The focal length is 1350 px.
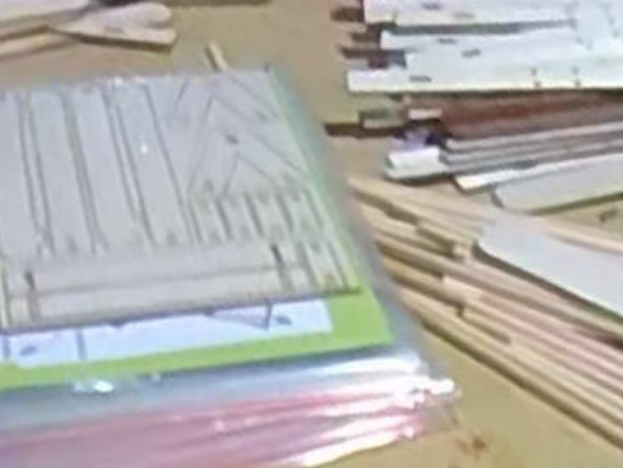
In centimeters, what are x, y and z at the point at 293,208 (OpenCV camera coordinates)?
(-0.7, -1.0, 54.8)

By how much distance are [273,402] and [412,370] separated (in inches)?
2.05

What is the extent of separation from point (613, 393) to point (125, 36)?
0.35m

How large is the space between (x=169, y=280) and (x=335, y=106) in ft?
0.56

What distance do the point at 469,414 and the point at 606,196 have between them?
0.16 m

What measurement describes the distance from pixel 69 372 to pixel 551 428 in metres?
0.17

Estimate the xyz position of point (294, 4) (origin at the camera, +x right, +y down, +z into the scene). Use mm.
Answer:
(-8, -125, 759)

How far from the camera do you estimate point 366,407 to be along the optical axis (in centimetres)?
46.7

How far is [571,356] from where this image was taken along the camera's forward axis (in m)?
0.51

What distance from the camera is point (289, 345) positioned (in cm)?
48.6

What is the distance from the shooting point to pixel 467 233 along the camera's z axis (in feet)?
1.86

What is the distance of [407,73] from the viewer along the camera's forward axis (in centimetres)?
65.0

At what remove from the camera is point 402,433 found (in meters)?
0.47

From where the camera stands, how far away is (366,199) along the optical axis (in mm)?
590

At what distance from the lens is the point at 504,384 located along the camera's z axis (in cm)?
50.0

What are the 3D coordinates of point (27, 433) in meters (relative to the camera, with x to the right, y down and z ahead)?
(-0.092, 0.066, 0.452)

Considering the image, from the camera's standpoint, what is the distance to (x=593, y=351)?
50.6 cm

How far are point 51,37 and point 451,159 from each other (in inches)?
8.94
